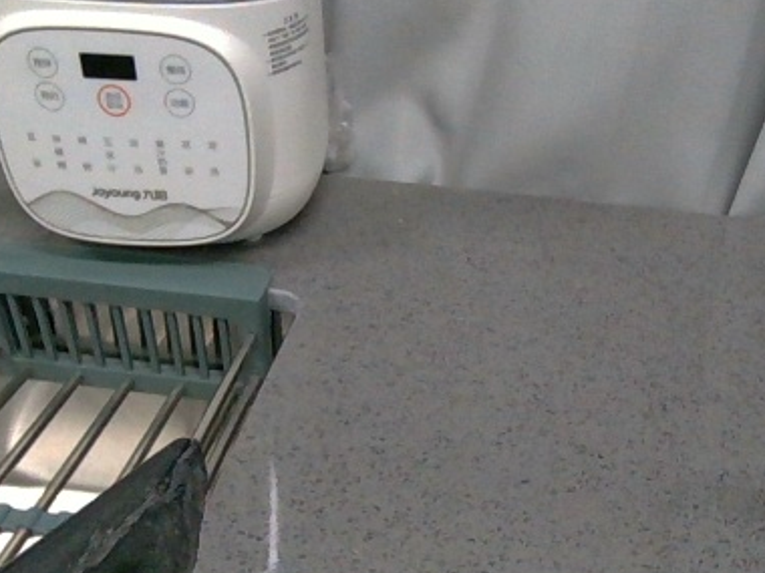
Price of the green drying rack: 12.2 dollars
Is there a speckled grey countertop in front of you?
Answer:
Yes, a speckled grey countertop fills much of the view.
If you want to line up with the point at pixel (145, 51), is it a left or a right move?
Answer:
Left
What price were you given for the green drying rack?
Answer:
The price given for the green drying rack is 12.2 dollars.
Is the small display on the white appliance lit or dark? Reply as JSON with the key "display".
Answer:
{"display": "dark"}
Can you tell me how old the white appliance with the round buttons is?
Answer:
I can't tell how old it is from the photo.
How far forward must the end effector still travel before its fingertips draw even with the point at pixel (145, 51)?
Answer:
Roughly 37.9 cm
